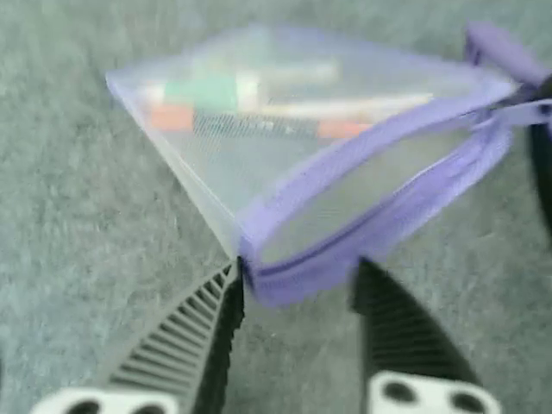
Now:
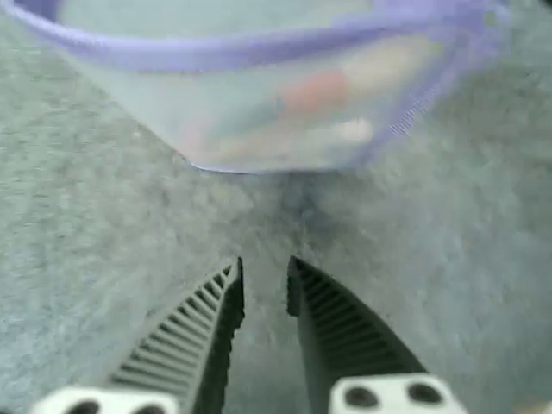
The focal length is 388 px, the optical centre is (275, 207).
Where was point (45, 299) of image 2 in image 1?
[37, 256]
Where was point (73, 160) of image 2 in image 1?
[92, 121]
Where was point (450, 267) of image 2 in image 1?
hidden
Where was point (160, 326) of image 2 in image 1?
on the gripper
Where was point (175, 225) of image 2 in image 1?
[179, 214]
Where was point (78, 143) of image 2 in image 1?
[101, 103]
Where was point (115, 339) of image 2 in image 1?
[97, 310]
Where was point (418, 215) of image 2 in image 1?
[409, 263]
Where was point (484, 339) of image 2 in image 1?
hidden
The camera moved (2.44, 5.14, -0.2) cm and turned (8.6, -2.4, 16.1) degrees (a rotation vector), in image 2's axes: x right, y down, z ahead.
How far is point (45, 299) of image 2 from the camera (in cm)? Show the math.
In image 1: (37, 256)
Lens distortion: small
Corrected for the turn = (37, 256) rotated by (-8.6, 2.4, -16.1) degrees = (80, 378)
Disparity in y = 378 - 299 = 79 px
Pixels from centre = 378 - 207 = 171 px
Depth = (focal length · move down - pixels from centre · move ahead) / disparity = (388 · 5.14 - 171 · (-0.2)) / 79 = (1994.32 - (-34.2)) / 79 = 2028.52 / 79 = 25.7 cm
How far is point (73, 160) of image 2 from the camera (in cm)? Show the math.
In image 1: (92, 121)
Lens distortion: small
Corrected for the turn = (92, 121) rotated by (-8.6, 2.4, -16.1) degrees = (105, 231)
Disparity in y = 231 - 160 = 71 px
Pixels from centre = 231 - 207 = 24 px
Depth = (focal length · move down - pixels from centre · move ahead) / disparity = (388 · 5.14 - 24 · (-0.2)) / 71 = (1994.32 - (-4.8)) / 71 = 1999.12 / 71 = 28.2 cm
